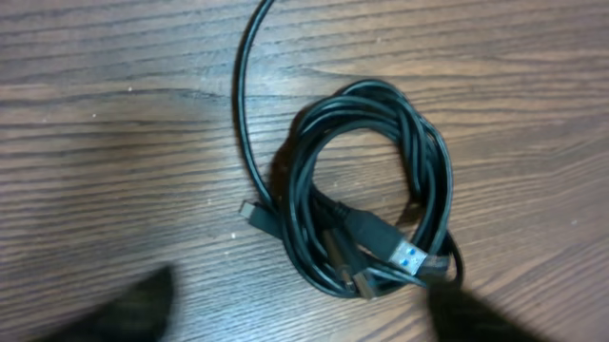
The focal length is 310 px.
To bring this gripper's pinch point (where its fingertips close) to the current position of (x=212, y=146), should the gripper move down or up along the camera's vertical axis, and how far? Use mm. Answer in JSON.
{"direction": "up", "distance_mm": 46}

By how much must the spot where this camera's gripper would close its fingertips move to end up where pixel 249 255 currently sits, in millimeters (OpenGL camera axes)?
(-30, -13, -77)

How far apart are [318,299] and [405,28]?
17.4cm

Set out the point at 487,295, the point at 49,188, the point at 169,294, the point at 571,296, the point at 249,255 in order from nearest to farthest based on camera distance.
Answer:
the point at 169,294, the point at 49,188, the point at 249,255, the point at 487,295, the point at 571,296

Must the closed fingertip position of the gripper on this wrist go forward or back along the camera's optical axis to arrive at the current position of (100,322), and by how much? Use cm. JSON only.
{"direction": "back", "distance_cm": 3.2}

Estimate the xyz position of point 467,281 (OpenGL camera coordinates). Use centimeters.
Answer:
(12.1, -8.3, -23.0)

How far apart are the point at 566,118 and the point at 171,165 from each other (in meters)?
0.291

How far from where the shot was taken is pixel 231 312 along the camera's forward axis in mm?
172

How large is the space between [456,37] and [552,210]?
0.549ft

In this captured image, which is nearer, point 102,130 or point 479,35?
point 102,130

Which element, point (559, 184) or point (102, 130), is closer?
point (102, 130)

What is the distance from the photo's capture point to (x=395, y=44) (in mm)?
185

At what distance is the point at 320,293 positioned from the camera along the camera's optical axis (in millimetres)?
189

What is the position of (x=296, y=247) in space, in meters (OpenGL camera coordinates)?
(-0.004, -0.037, -0.151)

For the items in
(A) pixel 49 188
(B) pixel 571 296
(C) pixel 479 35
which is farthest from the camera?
(B) pixel 571 296

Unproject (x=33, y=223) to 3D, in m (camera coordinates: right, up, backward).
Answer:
(-0.122, -0.024, -0.137)

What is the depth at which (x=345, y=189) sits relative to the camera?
0.186m

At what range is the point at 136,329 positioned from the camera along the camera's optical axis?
78mm

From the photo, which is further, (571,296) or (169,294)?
(571,296)

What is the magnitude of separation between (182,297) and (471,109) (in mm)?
215

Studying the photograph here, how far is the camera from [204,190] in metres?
0.160

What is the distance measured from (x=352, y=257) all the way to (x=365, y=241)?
1.4 centimetres

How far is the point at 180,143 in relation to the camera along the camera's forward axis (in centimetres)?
15.3

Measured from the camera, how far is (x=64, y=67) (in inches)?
5.28

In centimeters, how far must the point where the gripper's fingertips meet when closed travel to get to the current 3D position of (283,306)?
9.9

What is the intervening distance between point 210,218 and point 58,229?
6.7 centimetres

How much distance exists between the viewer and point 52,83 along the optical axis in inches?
5.25
